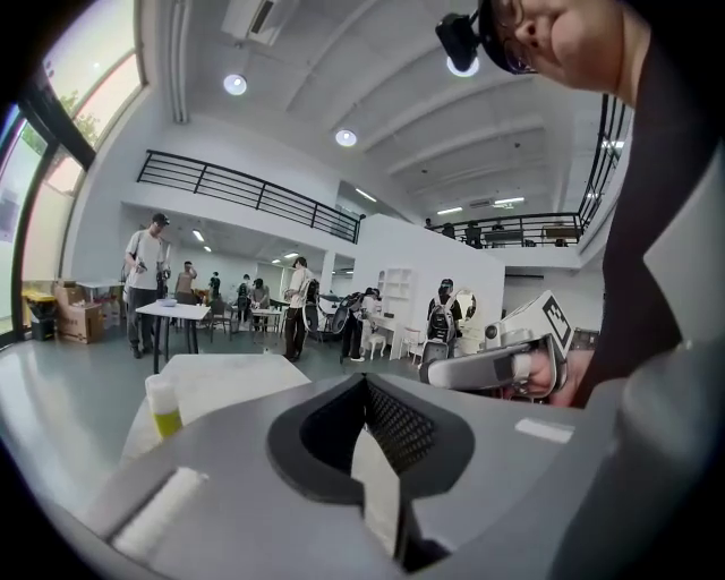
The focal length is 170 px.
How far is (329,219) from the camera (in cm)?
465.8

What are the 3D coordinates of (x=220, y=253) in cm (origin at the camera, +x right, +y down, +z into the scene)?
(-517.1, -134.2, 511.8)

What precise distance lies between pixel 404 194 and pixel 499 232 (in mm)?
3950

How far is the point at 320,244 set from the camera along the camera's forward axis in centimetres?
439.5

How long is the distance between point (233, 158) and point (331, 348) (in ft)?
16.06

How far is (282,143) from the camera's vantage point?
3.50 m

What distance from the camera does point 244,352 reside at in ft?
7.33

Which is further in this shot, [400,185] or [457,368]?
[400,185]

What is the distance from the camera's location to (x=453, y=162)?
4.34 meters

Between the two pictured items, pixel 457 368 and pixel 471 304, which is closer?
pixel 457 368

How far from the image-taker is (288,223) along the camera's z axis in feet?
12.60

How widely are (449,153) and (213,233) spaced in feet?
24.19

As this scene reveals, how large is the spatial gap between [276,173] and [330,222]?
192.4 centimetres

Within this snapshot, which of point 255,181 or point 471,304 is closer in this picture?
point 471,304

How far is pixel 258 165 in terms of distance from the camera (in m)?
3.25

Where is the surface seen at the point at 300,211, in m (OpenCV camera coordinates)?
(-1.614, -2.063, 4.110)

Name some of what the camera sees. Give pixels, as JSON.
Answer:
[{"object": "cup", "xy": [165, 407]}]

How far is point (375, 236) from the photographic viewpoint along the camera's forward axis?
443.9 centimetres
